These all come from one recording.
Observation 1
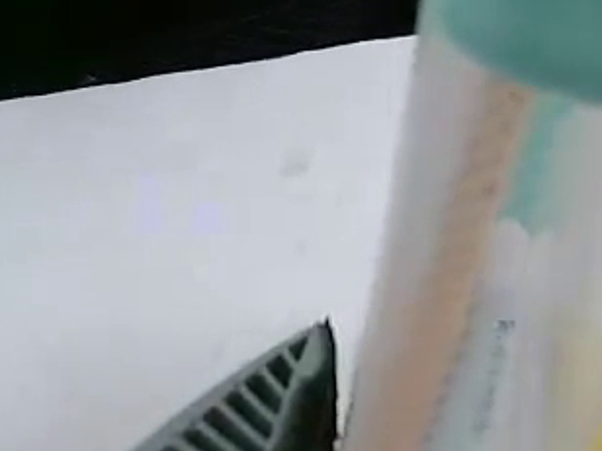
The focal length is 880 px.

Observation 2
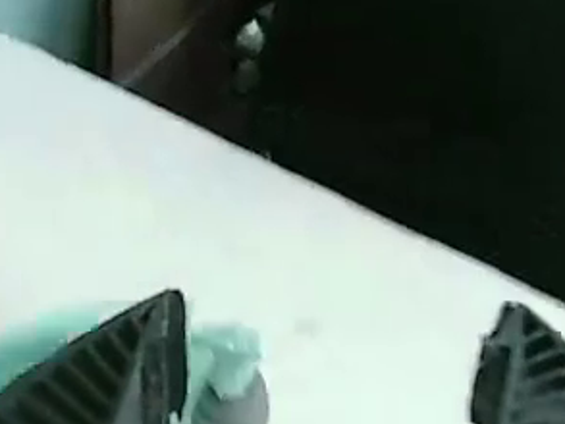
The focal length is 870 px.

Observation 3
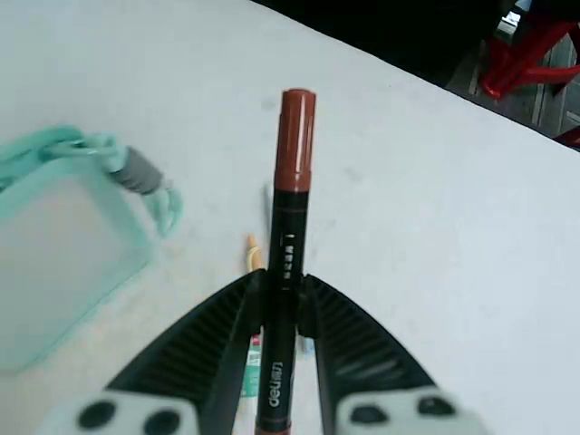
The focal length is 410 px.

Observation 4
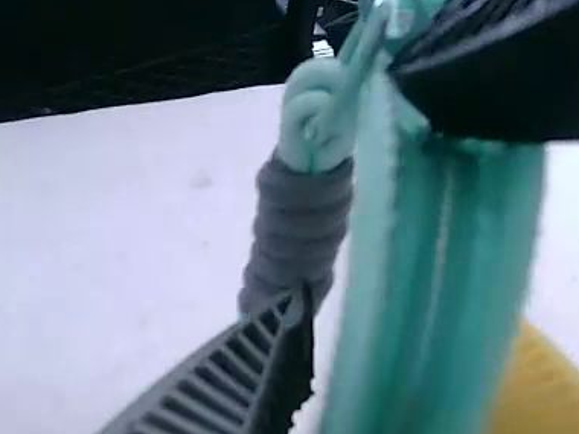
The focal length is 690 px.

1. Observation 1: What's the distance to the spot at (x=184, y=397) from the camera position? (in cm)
30.1cm or so.
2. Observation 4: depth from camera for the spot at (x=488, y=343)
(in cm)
I'd say 12.3cm.
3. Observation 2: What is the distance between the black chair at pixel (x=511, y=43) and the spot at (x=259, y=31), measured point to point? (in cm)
That's roughly 29.5cm.
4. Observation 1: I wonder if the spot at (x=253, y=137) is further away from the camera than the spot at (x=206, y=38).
no
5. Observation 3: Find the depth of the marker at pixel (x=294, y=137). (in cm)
12.6cm from the camera.
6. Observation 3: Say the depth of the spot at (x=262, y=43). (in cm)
It's 42.0cm away.
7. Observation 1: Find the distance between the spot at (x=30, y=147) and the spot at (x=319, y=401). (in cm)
I'd say 32.8cm.
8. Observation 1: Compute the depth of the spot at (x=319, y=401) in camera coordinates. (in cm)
The spot at (x=319, y=401) sits about 12.6cm away.
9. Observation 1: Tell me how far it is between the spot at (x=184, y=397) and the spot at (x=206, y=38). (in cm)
Somewhere around 49.1cm.
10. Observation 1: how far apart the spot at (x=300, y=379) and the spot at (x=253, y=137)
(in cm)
30.5cm
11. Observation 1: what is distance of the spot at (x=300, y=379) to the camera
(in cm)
Maybe 12.3cm.
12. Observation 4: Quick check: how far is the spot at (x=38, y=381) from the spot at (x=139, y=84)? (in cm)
About 49.8cm.
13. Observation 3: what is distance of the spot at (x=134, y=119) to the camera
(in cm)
It's roughly 37.3cm from the lens.
